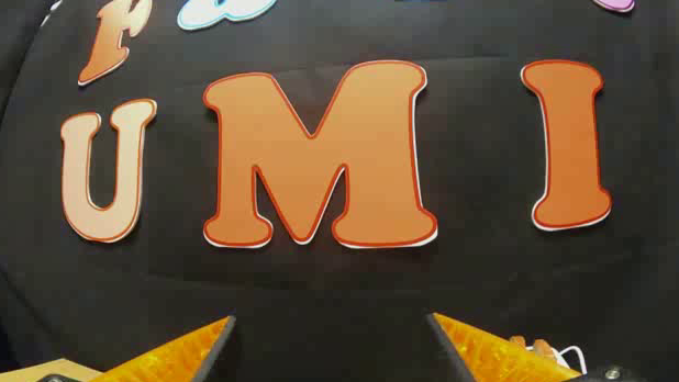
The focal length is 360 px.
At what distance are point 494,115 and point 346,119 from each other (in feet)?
0.763

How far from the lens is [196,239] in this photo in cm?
55.1

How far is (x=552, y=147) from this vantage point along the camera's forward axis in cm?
47.4

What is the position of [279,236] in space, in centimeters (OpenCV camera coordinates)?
(-9.3, 8.2, 54.1)

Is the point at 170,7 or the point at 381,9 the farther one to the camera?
the point at 170,7

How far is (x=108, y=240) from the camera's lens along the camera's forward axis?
0.562 m

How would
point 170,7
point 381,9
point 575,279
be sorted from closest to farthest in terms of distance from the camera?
point 575,279
point 381,9
point 170,7

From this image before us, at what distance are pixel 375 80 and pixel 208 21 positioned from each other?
36.2 cm

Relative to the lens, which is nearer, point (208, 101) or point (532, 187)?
point (532, 187)

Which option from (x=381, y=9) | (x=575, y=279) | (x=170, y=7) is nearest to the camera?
(x=575, y=279)

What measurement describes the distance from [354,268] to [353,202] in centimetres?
11.4

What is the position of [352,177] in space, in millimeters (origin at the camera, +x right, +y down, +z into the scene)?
(19, -23, 528)

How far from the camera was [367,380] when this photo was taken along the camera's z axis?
1.711ft

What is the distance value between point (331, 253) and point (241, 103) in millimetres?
312

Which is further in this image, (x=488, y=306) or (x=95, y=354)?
(x=95, y=354)

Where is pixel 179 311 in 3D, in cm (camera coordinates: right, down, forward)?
(-28.0, 24.8, 54.9)

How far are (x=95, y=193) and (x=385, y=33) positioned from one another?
0.645 meters

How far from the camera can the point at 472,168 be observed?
19.69 inches

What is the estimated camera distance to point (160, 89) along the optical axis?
577 mm

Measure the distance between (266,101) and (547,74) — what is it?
1.548 ft

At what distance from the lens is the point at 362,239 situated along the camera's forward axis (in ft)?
1.719

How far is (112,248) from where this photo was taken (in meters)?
0.564

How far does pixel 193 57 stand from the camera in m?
0.574
